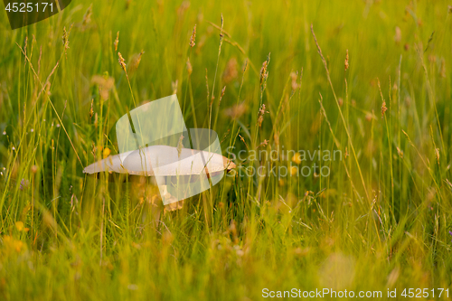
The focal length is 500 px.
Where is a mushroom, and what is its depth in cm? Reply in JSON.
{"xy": [168, 171], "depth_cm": 65.8}
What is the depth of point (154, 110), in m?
0.743
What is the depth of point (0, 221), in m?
0.669
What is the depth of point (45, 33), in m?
0.837
